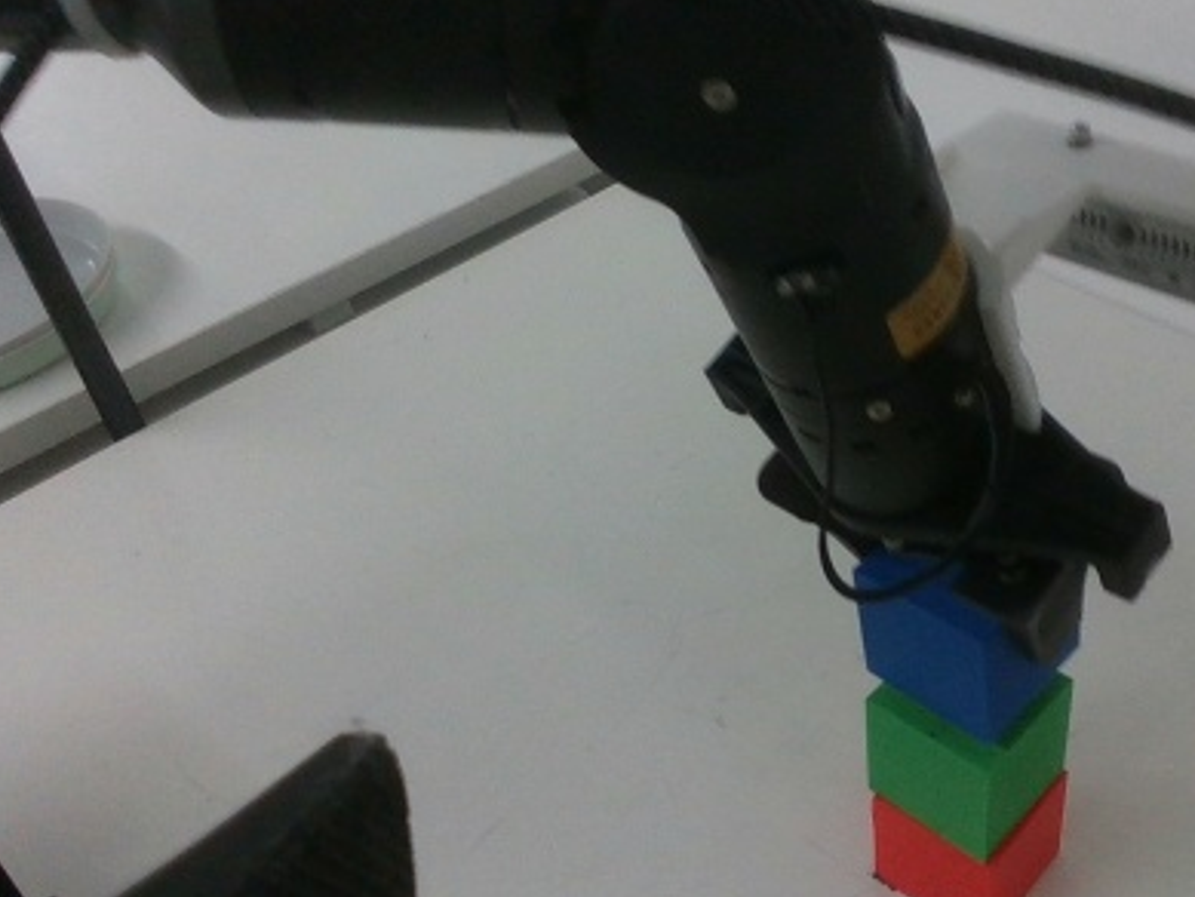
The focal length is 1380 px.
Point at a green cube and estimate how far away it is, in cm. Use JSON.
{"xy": [963, 781], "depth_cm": 44.9}
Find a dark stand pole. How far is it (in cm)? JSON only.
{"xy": [41, 247], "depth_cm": 66.9}
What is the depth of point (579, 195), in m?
0.982
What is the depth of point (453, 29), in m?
0.238
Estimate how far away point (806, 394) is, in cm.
31.9
